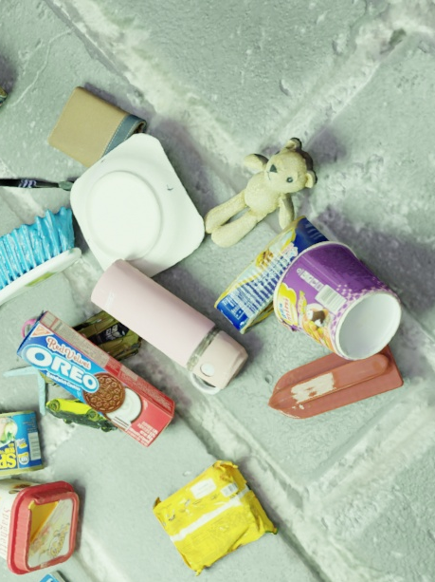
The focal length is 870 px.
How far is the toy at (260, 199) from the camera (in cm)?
101.5
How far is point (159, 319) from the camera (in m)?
1.033
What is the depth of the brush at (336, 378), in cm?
97.9
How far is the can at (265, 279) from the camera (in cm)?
100.5
